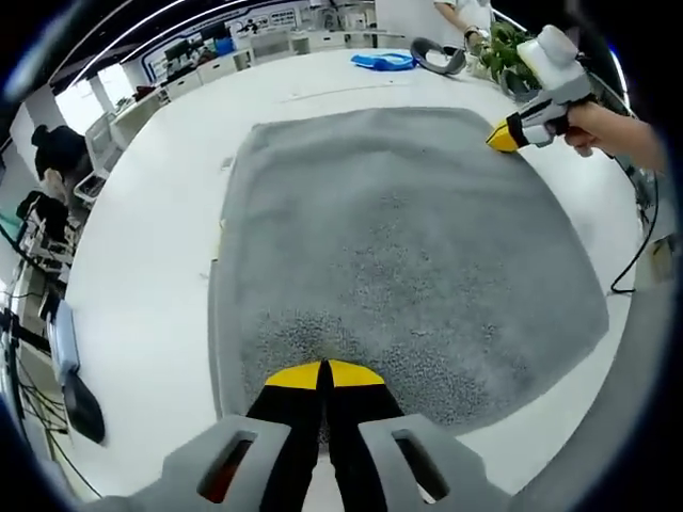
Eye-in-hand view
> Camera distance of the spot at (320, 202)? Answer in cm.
16.1 centimeters
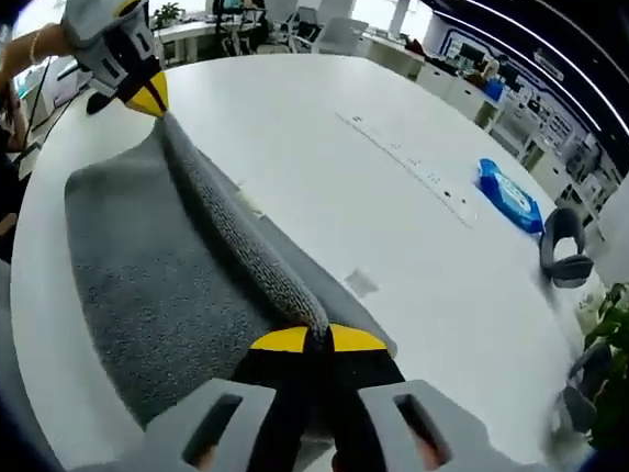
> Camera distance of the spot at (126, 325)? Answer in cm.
11.5 centimeters
